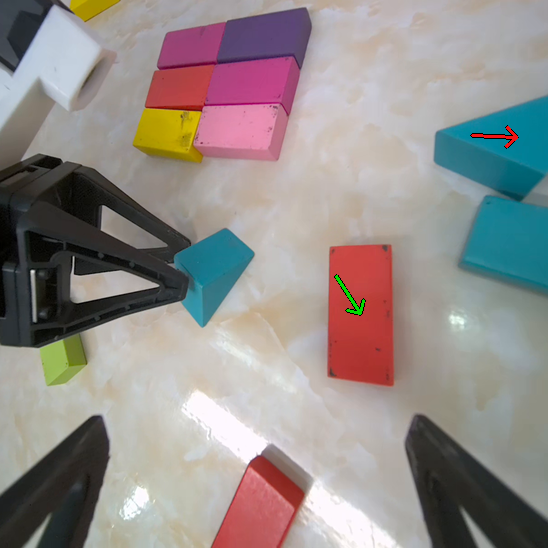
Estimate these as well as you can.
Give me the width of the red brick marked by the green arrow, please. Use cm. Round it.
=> 3 cm
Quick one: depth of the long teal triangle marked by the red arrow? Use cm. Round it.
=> 12 cm
